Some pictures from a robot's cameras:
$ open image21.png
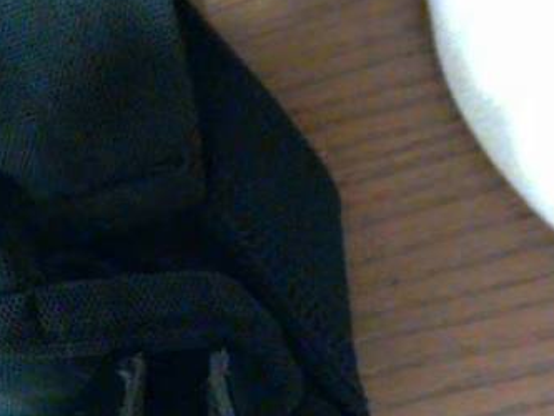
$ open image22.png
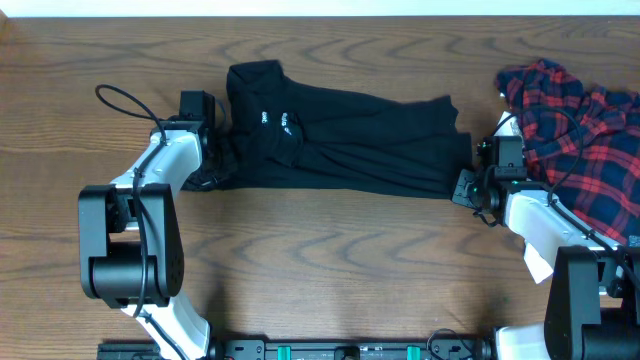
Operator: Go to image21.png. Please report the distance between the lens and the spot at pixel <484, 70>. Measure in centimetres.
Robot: 9.1cm, roughly.
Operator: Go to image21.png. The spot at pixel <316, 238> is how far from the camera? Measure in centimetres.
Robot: Depth: 9.5cm.
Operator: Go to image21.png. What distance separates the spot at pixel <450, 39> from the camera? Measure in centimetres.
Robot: Somewhere near 9.3cm.
